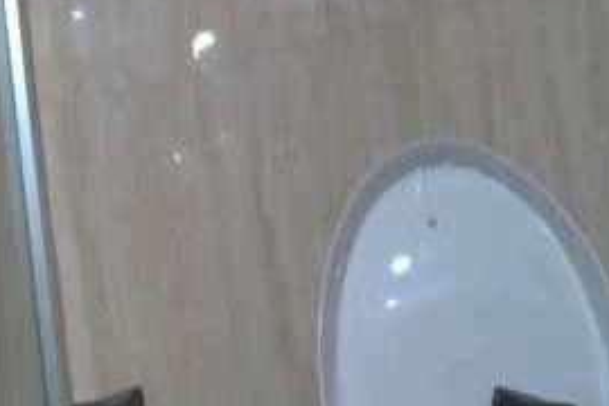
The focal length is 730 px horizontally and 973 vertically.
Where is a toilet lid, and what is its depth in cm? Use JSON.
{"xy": [463, 289], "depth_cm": 96.9}
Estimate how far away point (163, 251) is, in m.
1.22
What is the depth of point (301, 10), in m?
1.29
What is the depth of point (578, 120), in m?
1.27
